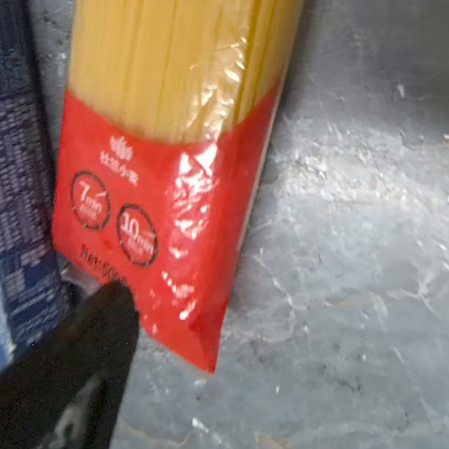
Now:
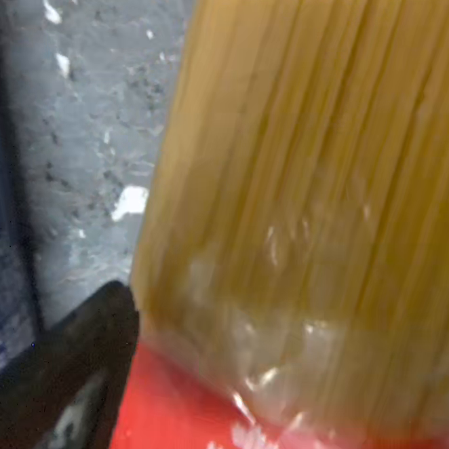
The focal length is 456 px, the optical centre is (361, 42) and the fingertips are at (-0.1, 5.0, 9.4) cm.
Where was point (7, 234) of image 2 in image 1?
[18, 47]
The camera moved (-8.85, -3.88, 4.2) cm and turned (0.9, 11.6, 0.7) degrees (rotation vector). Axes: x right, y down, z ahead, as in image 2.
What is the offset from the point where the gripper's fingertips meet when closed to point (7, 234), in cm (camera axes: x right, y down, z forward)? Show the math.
Same point in image 1: (18, 47)
Lens distortion: small
Without the rotation = (18, 47) rotated by (-0.9, -11.6, -0.7) degrees = (-155, 62)
Disparity in y = 62 - 234 = -172 px
Pixels from centre = 62 - 42 = 20 px
Depth = (focal length × move down - pixels from centre × move ahead) / disparity = (456 × (-3.88) - 20 × 4.2) / (-172) = (-1769.28 - 84) / (-172) = -1853.28 / (-172) = 10.8 cm
Right of the camera ≈ -8.4 cm
Down from the camera ≈ 4.3 cm
Offset = (right, down, depth) - fingertips = (-8.4, 4.3, 10.8) - (-0.1, 5.0, 9.4) = (-8.3, -0.7, 1.4) cm
If I closed now, would that point be between the fingertips? no
